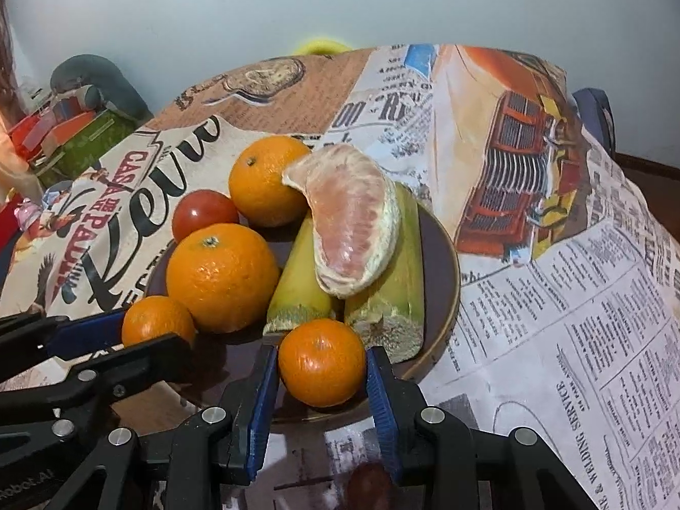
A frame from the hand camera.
(1) With x growing to the right, is centre_x minus the dark brown plate near (224, 359)'s x less than zero?
Solution: No.
(2) Seen from the camera, does reaching the pomelo segment near (349, 194) from its right put the hand between the red tomato near (204, 207) and the pomelo segment near (349, 194)?
Solution: No.
(3) Seen from the camera, does reaching the pomelo segment near (349, 194) from its left put the hand between the red tomato near (204, 207) and the pomelo segment near (349, 194)?
Solution: Yes.
